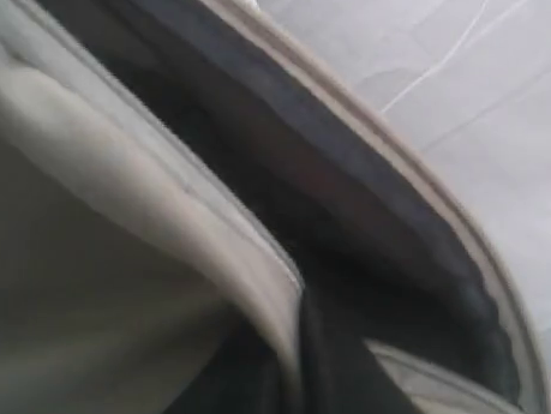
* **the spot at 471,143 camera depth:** 48 cm
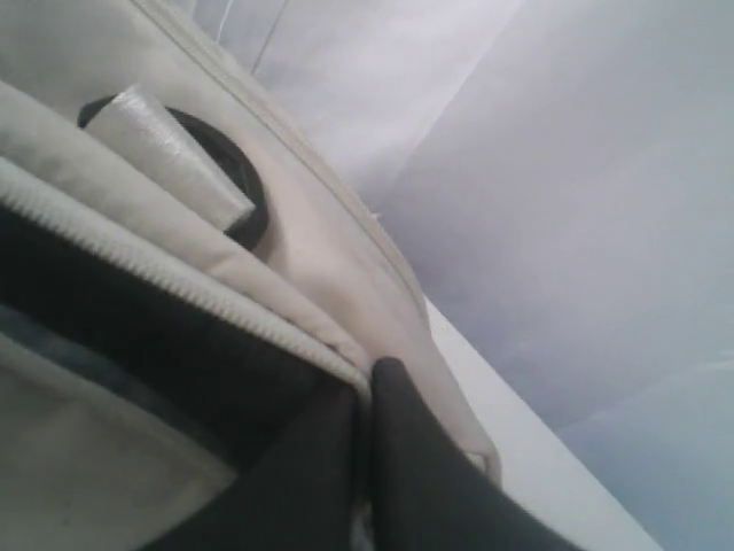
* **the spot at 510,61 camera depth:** 38 cm
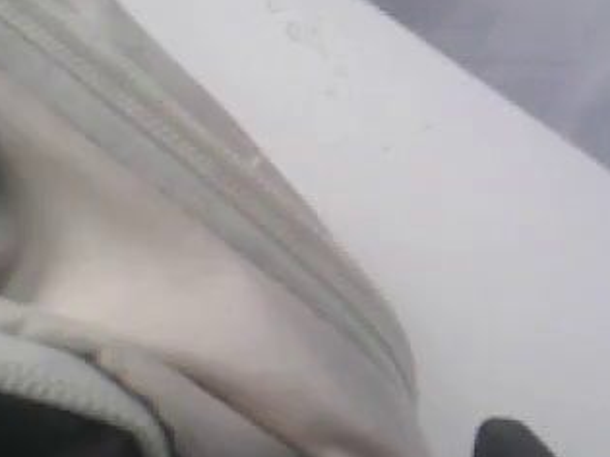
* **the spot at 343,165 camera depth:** 37 cm
